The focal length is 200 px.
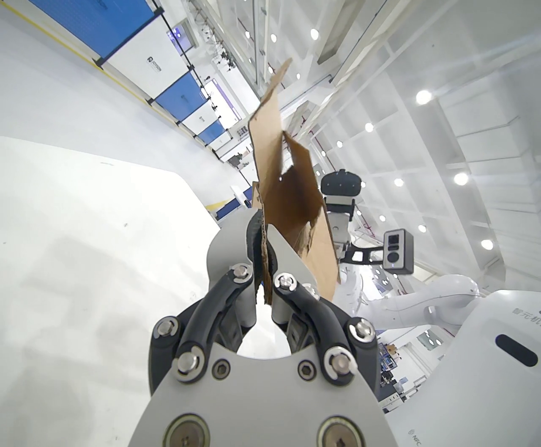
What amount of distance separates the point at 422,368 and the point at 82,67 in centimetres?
856.8

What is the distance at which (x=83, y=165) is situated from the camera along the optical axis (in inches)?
12.12

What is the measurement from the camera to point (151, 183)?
1.594 ft

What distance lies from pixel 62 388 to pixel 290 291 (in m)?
0.20

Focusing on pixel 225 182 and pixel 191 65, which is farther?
pixel 225 182

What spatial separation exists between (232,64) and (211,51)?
730 millimetres

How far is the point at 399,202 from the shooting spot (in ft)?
18.94

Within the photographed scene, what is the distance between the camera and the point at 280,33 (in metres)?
5.07

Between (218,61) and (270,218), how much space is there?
306.73 inches

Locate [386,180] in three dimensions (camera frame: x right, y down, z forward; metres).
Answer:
(3.497, -1.349, 5.648)

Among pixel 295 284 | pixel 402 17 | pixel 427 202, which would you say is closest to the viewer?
pixel 295 284

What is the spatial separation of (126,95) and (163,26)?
1.09 meters

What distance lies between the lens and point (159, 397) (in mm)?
53

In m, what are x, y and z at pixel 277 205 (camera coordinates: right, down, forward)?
(0.011, -0.017, 0.154)

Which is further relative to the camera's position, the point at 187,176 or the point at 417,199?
the point at 417,199

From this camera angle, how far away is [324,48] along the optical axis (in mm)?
4358

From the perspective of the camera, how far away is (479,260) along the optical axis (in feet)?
14.46

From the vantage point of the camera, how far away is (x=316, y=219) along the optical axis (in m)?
0.17

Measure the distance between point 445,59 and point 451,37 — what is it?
33.1 centimetres

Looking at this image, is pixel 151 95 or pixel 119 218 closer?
pixel 119 218

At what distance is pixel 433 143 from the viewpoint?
12.972 feet

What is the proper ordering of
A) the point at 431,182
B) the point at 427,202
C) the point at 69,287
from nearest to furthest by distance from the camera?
the point at 69,287 → the point at 431,182 → the point at 427,202

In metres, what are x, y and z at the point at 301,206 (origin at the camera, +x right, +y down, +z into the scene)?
(0.032, -0.018, 0.169)
